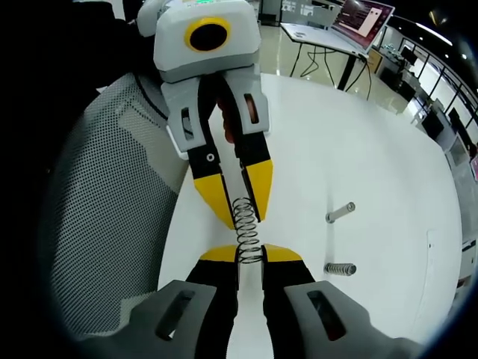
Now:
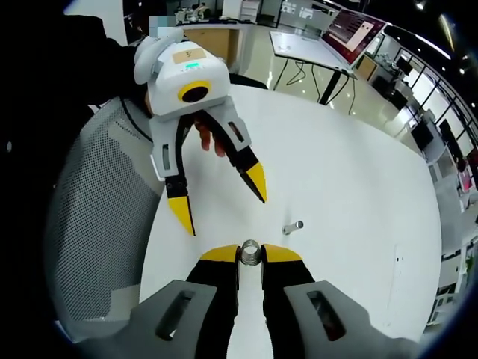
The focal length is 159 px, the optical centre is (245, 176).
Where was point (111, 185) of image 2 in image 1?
[120, 174]
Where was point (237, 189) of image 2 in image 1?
hidden
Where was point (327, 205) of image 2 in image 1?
[364, 189]
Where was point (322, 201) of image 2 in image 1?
[359, 186]
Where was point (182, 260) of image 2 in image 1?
hidden
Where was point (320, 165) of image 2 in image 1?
[351, 149]
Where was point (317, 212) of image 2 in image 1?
[356, 198]
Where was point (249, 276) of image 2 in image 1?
hidden
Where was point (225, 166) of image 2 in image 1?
hidden
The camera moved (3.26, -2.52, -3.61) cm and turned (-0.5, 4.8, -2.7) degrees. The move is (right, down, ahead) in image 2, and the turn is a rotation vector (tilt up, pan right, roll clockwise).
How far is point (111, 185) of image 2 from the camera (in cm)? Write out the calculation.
Match in image 1: (120, 174)
Lens distortion: too large to triangulate
Depth ≈ 18.5 cm
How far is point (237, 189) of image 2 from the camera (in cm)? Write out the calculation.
Match in image 1: hidden, so can't triangulate
Depth ≈ 28.2 cm
